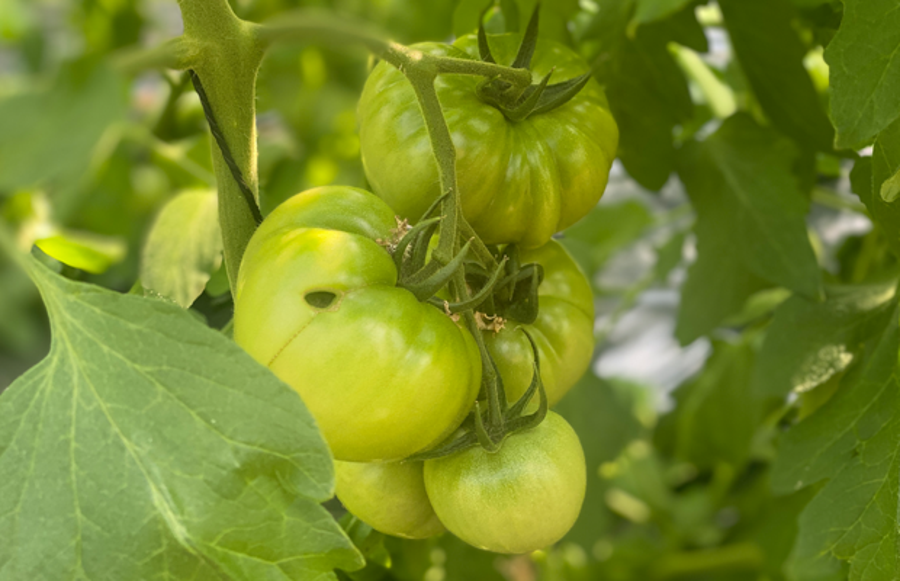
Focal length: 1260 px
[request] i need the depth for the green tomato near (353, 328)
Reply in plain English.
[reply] 33.6 centimetres from the camera.
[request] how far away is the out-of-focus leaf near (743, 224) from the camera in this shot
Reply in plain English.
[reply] 52.0 centimetres.
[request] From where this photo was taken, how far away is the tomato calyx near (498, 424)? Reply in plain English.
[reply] Maybe 36.5 centimetres.
